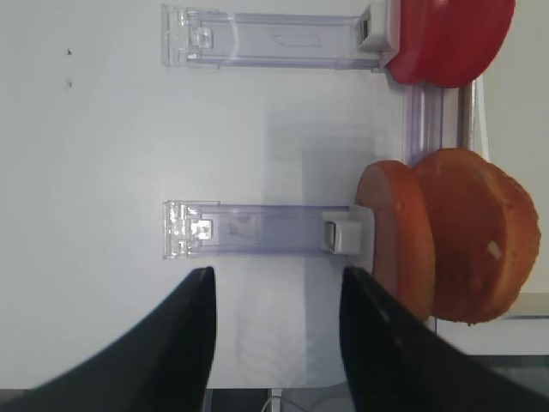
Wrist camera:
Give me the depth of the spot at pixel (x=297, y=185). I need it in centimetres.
28.9 cm
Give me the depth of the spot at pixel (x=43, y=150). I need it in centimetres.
27.8 cm
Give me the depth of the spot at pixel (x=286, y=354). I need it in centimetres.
29.4 cm
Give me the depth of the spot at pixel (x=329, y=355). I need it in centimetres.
29.6 cm
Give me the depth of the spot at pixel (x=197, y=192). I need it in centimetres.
28.5 cm
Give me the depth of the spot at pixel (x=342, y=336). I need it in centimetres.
11.5 cm
